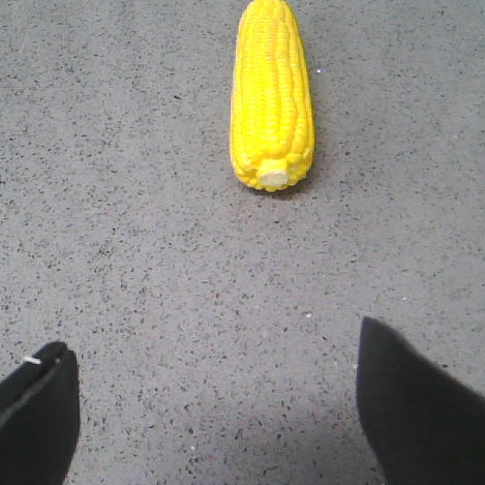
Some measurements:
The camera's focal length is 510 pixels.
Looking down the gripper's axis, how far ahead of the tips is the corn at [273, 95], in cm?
The corn at [273, 95]: 21.2 centimeters.
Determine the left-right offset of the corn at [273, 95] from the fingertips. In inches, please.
About 1.3 inches to the right, I think.
